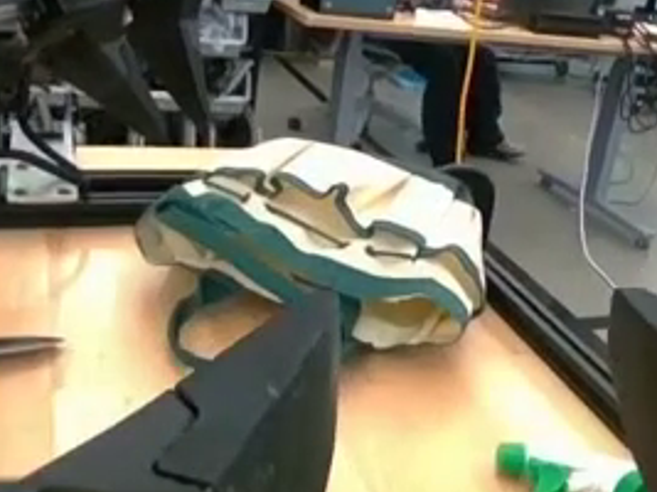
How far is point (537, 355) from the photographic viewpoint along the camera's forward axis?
53.2 centimetres

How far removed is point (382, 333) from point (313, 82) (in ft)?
11.75

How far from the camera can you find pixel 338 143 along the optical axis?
2.89m

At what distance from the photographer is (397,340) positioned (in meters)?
0.50

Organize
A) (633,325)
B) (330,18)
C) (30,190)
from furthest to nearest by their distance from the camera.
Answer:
1. (330,18)
2. (30,190)
3. (633,325)

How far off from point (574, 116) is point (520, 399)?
14.543ft

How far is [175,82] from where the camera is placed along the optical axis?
44.9cm

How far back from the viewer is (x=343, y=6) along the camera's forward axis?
7.183 ft

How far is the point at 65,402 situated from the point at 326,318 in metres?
0.37

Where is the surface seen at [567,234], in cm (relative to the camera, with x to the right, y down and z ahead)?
(92.2, -4.4, 300.0)

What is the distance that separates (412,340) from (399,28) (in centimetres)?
183.3

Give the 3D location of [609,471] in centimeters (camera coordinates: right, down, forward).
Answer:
(14.1, 11.2, 39.6)

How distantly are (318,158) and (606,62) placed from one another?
9.176ft

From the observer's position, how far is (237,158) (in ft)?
1.88

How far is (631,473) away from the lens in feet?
1.24

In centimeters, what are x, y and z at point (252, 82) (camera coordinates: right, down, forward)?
(-21.6, -47.6, 230.0)

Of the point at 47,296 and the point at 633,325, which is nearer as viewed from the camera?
the point at 633,325

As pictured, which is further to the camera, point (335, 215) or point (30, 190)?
point (30, 190)

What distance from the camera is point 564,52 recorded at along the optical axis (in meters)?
2.48

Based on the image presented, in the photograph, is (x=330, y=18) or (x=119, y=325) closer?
(x=119, y=325)

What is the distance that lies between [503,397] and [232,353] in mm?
423

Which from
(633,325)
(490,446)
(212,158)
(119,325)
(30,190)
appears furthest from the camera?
(212,158)

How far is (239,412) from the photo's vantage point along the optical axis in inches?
2.83
